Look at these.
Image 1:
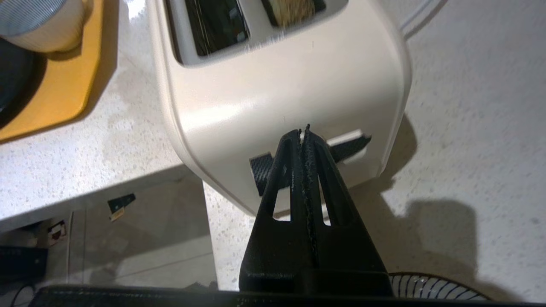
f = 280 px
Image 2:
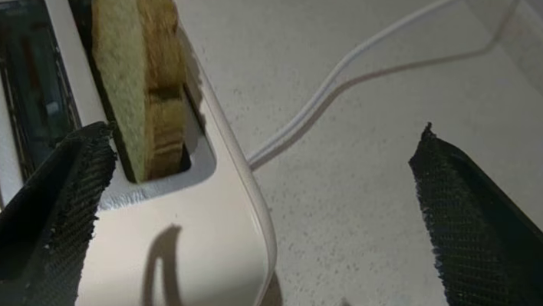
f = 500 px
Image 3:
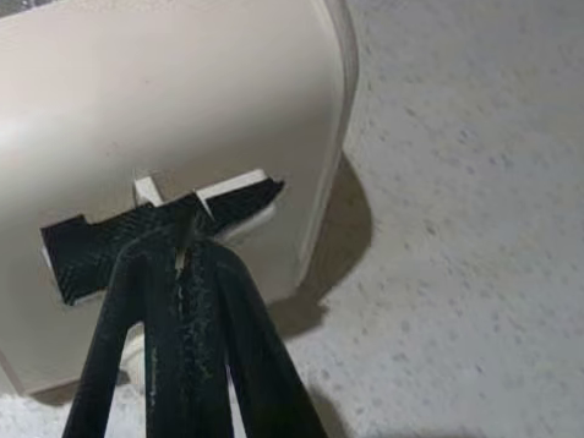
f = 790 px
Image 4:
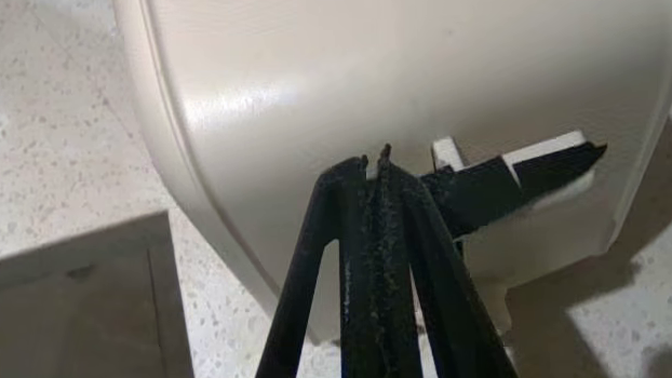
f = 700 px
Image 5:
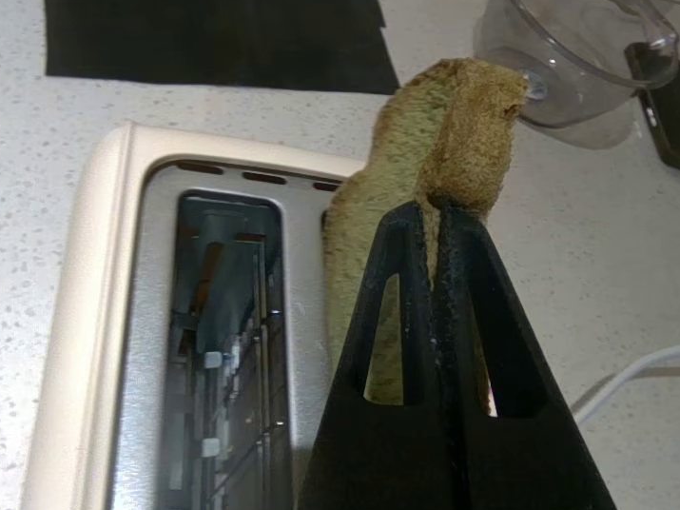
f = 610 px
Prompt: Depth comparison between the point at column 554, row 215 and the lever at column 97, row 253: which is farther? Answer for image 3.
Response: the point at column 554, row 215

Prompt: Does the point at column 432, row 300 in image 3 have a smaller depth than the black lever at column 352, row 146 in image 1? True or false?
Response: false

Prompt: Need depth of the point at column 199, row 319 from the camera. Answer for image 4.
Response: roughly 295 mm

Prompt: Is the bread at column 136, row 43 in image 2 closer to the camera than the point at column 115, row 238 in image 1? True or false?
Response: true

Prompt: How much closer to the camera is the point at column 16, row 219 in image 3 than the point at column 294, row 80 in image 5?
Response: 242 mm

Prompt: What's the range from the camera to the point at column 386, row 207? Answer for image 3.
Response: roughly 374 mm

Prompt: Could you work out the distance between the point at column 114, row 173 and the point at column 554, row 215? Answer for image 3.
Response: roughly 253 mm

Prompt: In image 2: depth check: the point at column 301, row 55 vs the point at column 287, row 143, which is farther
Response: the point at column 301, row 55

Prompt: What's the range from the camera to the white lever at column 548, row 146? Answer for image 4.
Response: roughly 152 mm

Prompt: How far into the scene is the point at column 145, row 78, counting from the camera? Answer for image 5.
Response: roughly 378 mm

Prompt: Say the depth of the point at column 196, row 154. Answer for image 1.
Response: roughly 135 mm

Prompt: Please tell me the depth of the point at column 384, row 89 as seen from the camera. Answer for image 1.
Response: roughly 127 mm

